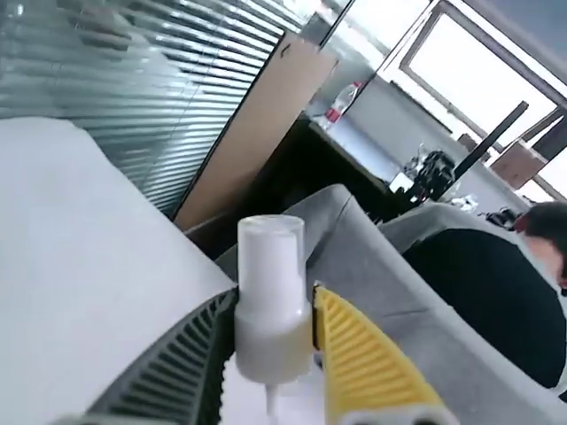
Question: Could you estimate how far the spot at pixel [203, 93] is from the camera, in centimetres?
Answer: ~80.0 centimetres.

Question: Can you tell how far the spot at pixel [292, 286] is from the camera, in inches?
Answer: ~4.5 inches.

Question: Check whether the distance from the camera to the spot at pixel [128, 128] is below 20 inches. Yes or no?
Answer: No.

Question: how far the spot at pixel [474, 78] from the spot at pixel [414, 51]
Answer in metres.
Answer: ~0.285 metres.

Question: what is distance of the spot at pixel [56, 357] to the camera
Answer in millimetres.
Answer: ~355 millimetres.

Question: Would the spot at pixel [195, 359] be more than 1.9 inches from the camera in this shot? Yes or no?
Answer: Yes.

